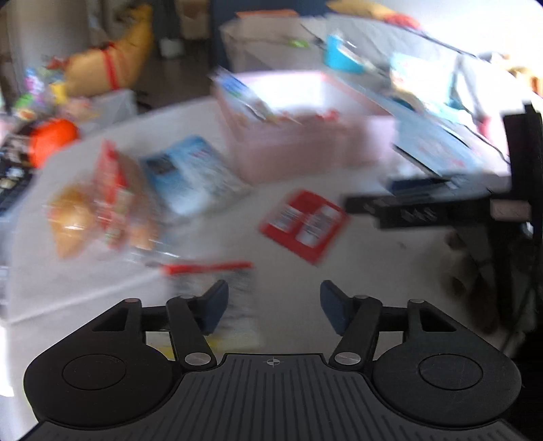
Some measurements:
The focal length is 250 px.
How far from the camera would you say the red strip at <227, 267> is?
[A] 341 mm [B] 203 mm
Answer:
B
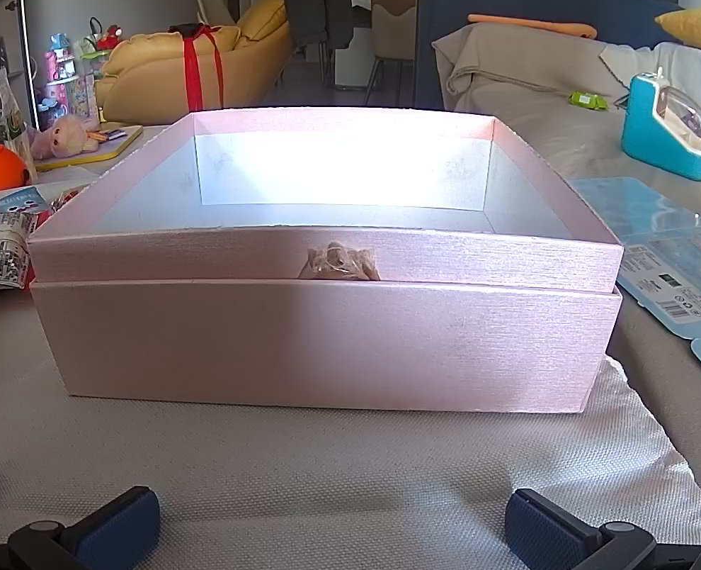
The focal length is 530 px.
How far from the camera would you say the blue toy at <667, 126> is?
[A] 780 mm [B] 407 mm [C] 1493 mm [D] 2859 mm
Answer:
A
